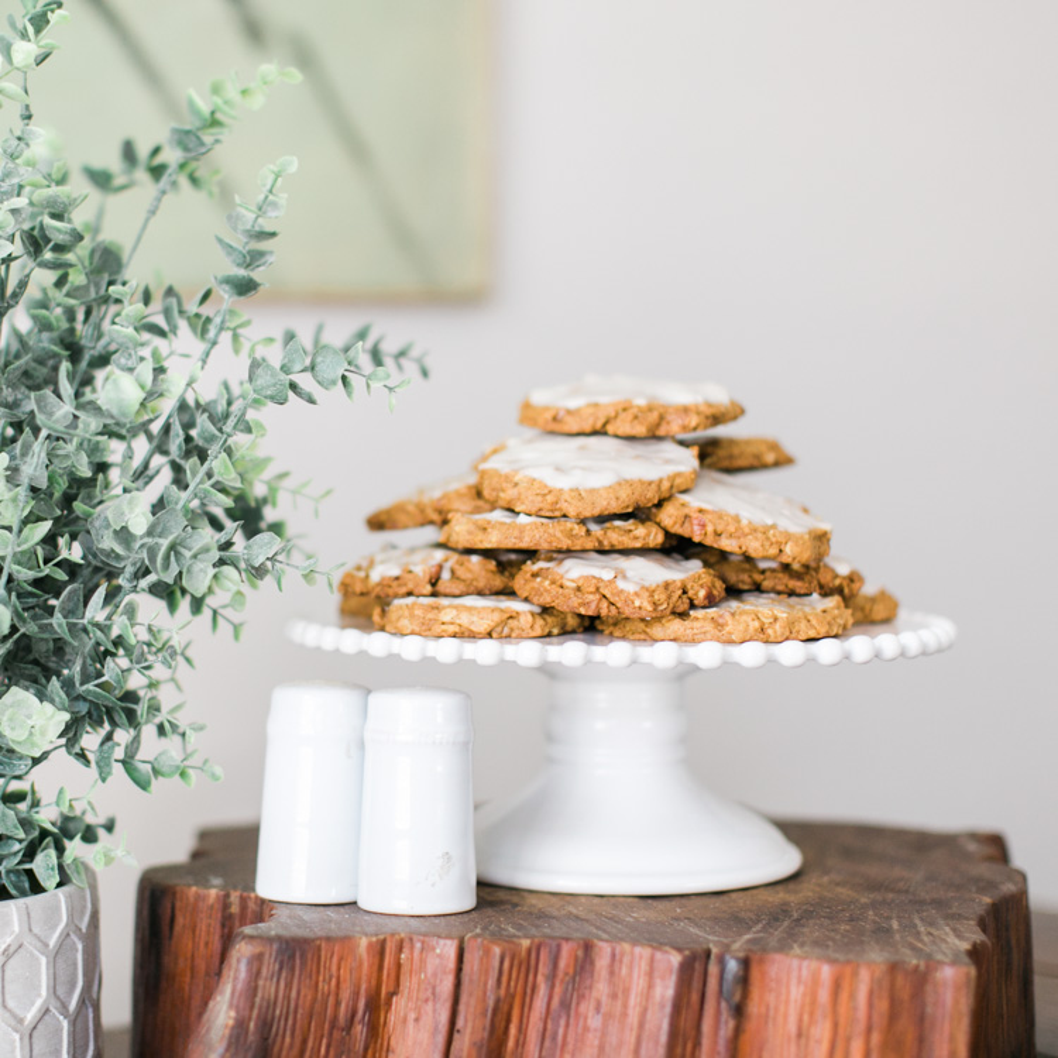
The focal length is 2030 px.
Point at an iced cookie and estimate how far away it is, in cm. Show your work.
Pixel: (741, 619)
Opposite edges: (600, 631), (851, 614)
Span in pixels = sqrt((851 - 600)^2 + (631 - 614)^2) = 252 px
True span ≈ 10.1 cm
Depth = focal length * true span / span in pixels = 2030 * 10.1 / 252 = 81.4 cm
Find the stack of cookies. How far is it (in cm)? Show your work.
Pixel: (615, 532)
Opposite edges: (374, 528), (827, 528)
Span in pixels = 827 - 374 = 453 px
True span ≈ 18.7 cm
Depth = focal length * true span / span in pixels = 2030 * 18.7 / 453 = 83.8 cm
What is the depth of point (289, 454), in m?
1.132
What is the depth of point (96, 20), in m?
1.061
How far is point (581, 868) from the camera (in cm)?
85.1
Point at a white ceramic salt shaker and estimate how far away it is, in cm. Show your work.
Pixel: (418, 803)
Opposite edges: (418, 687), (418, 913)
Span in pixels = 913 - 687 = 226 px
True span ≈ 8.9 cm
Depth = focal length * true span / span in pixels = 2030 * 8.9 / 226 = 79.9 cm
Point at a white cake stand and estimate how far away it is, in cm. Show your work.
Pixel: (627, 755)
Opposite edges: (299, 642), (954, 636)
Span in pixels = sqrt((954 - 299)^2 + (642 - 636)^2) = 655 px
True span ≈ 28.1 cm
Depth = focal length * true span / span in pixels = 2030 * 28.1 / 655 = 87.1 cm
